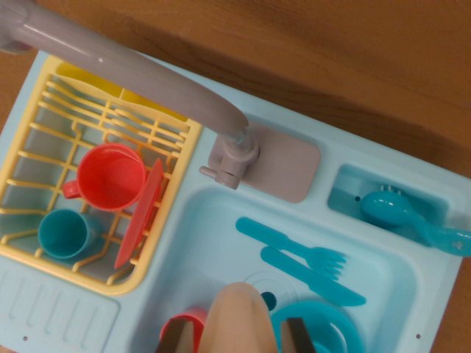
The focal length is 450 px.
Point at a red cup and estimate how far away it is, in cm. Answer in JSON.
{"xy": [112, 174], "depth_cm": 42.8}
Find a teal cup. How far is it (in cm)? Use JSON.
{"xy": [68, 233], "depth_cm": 41.3}
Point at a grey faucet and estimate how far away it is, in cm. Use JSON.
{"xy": [28, 25], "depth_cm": 19.0}
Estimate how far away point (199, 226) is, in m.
0.43
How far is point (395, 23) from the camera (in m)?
0.48
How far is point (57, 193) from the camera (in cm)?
43.2
